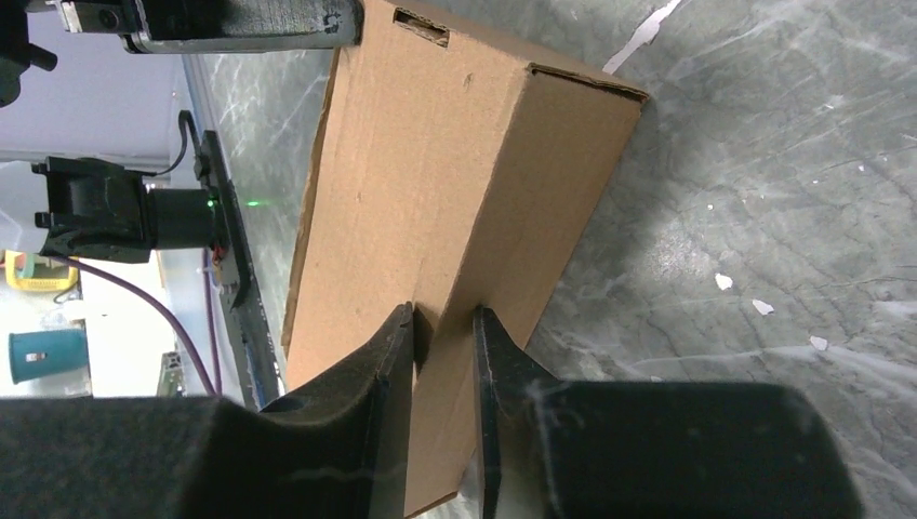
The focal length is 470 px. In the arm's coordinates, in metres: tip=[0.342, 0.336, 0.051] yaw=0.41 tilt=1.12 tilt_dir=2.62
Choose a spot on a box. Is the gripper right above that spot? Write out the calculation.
Box: at (476, 130)
Going straight down, the gripper lands at: (530, 304)
Offset right in the image ≈ 0.031 m (measured in the arm's xy plane; from this camera angle, the point appears left of the landing spot)
Offset up in the image ≈ 0.051 m
Image right, in the arm's axes = (cos(yaw), sin(yaw)) = (cos(0.41), sin(0.41)) = (0.917, 0.399)
Image up, in the arm's axes = (-sin(yaw), cos(yaw)) = (-0.399, 0.917)
Move = offset right * image right + offset up * image up = 0.031 * (0.917, 0.399) + 0.051 * (-0.399, 0.917) = (0.008, 0.059) m
Target = tip + move = (0.342, 0.336) + (0.008, 0.059) = (0.350, 0.395) m
Length of the move = sqrt(0.008^2 + 0.059^2) = 0.060 m
Lined up (within 0.02 m)? 0.060 >= 0.02, so no
